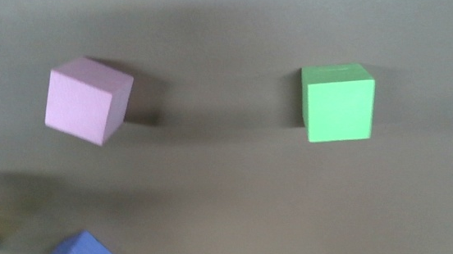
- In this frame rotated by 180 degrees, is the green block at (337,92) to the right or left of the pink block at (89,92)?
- Left
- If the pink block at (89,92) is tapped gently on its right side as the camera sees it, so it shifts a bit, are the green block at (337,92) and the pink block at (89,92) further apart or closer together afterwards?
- Further apart
